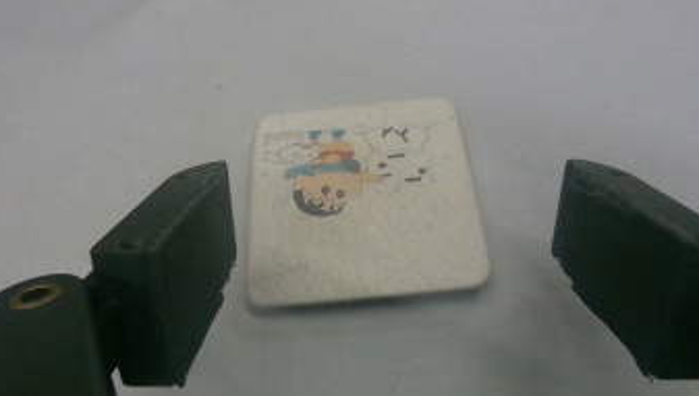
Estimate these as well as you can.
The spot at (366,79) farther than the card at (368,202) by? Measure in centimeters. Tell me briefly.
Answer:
Close to 3.0 cm.
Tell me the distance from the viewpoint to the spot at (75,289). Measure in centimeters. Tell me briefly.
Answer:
6.5 cm.
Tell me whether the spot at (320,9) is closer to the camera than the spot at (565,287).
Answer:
no
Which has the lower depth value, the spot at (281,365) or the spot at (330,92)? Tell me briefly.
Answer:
I'd say the spot at (281,365).
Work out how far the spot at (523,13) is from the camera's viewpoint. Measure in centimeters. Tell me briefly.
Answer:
I'd say 15.4 cm.
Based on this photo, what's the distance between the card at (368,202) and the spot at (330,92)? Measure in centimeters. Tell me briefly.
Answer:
About 4.6 cm apart.
